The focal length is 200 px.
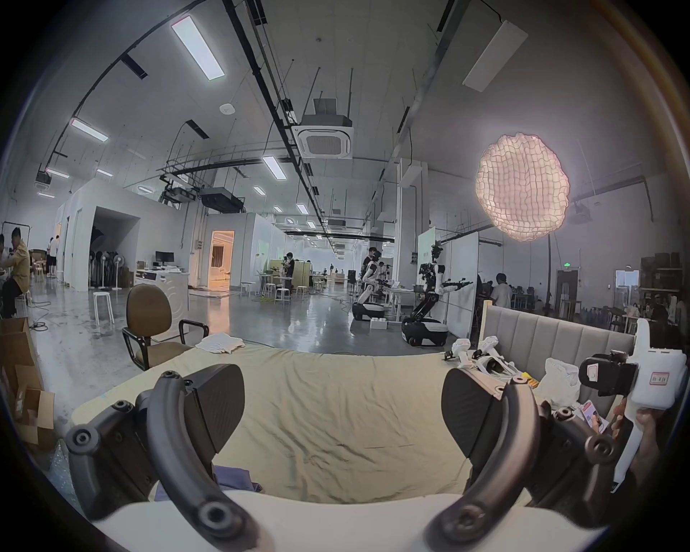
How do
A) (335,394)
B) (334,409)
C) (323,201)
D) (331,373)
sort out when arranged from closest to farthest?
(334,409), (335,394), (331,373), (323,201)

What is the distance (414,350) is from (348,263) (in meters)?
5.349

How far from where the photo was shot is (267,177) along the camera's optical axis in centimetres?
678.2

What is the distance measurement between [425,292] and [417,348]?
872mm

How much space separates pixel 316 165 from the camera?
6930 mm

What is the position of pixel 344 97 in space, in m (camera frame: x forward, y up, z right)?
(3.669, 4.316, -0.030)

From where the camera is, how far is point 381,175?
21.790ft

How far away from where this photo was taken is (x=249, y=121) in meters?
4.175

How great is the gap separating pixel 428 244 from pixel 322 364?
12.444 feet

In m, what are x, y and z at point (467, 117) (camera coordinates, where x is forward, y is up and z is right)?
(3.452, 3.992, 3.058)

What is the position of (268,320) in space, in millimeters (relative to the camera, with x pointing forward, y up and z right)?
(3873, -881, -1549)

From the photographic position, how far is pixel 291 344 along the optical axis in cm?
274.3

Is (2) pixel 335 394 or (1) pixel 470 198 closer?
(2) pixel 335 394

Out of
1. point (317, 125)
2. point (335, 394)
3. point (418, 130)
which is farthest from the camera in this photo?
point (418, 130)

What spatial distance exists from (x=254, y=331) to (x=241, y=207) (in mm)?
5551

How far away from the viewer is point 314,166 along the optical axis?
276.39 inches

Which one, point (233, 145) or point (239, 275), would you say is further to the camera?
point (239, 275)

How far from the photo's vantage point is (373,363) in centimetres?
113.8

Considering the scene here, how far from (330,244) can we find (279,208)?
8.902 ft

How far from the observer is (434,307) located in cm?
428.5

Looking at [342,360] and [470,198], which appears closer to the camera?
[342,360]

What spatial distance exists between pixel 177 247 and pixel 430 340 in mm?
8195

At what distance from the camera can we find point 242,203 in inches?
264.08
